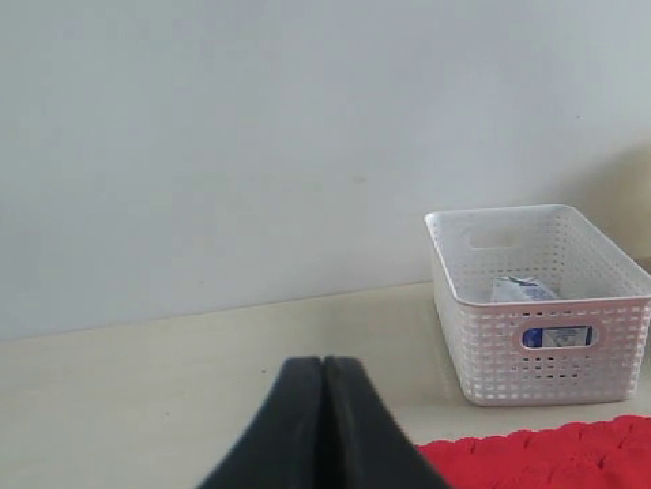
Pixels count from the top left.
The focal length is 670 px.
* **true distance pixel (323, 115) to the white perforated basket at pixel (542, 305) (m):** 0.256
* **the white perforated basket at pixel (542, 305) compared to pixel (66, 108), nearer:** white perforated basket at pixel (542, 305)
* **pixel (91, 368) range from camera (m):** 0.555
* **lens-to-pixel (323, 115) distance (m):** 0.574
